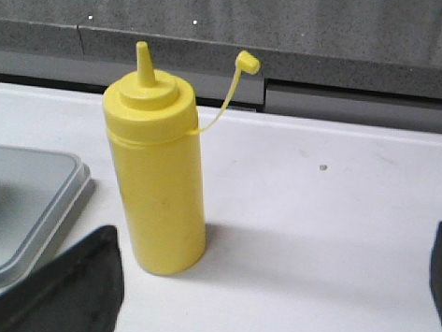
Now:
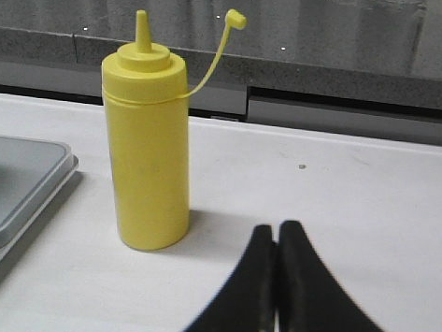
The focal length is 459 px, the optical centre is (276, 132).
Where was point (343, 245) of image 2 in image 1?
[367, 265]
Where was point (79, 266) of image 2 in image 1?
hidden
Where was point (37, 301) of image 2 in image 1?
out of view
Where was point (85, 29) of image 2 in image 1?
[90, 18]
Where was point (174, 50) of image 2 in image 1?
[185, 41]
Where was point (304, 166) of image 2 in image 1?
[325, 167]
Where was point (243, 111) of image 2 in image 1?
[260, 101]
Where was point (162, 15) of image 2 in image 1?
out of view
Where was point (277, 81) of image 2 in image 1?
[296, 73]
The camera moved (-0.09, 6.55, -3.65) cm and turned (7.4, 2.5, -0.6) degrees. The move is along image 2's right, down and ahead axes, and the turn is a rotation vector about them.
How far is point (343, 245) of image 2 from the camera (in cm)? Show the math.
Match in image 1: (367, 265)
Lens distortion: small
Without the rotation = (367, 265) rotated by (-7.4, -2.5, 0.6) degrees = (348, 332)
Disparity in y = 332 - 245 = 87 px
Pixels from centre = 332 - 132 = 200 px
Depth = (focal length · move down - pixels from centre · move ahead) / disparity = (459 · 6.55 - 200 · (-3.65)) / 87 = (3006.45 - (-730)) / 87 = 3736.45 / 87 = 42.9 cm
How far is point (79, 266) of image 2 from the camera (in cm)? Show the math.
Match in image 1: hidden, so can't triangulate
Depth by eye ≈ 38.0 cm
